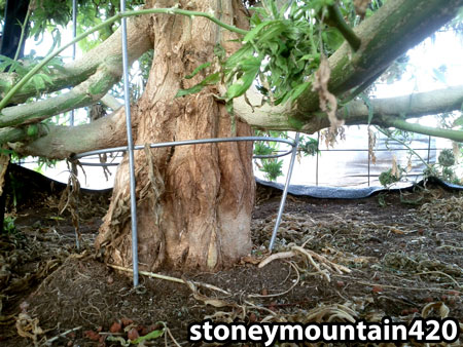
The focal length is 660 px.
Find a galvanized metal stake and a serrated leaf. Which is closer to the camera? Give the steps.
Galvanized metal stake: at (284, 192), depth ≈ 103.0 cm
Serrated leaf: at (245, 78), depth ≈ 69.7 cm
Compare the depths: 69.7 < 103.0
Answer: serrated leaf
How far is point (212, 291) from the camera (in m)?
0.900
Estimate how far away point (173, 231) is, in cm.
98.8
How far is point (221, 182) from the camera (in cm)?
100.6
